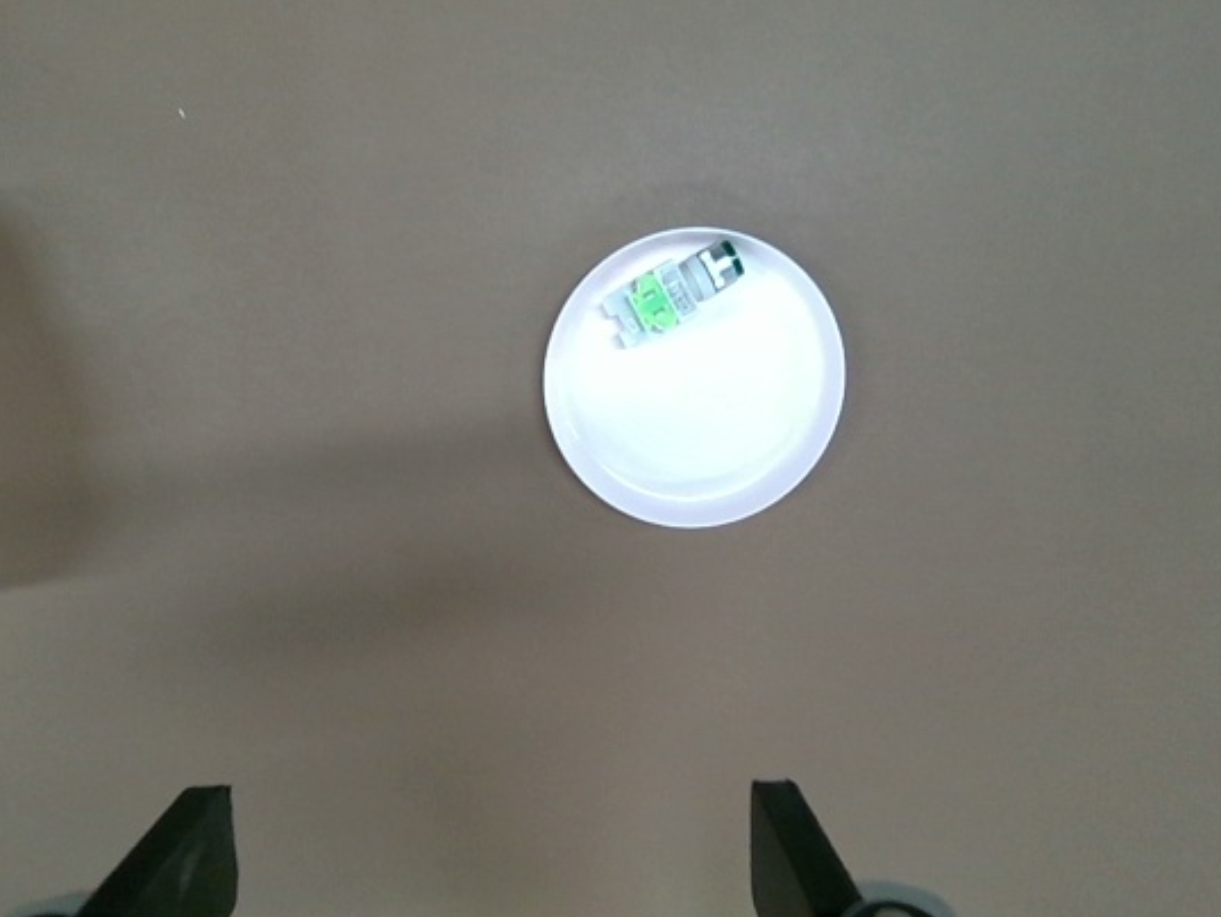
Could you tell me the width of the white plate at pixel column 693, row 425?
Maybe 18.5 cm.
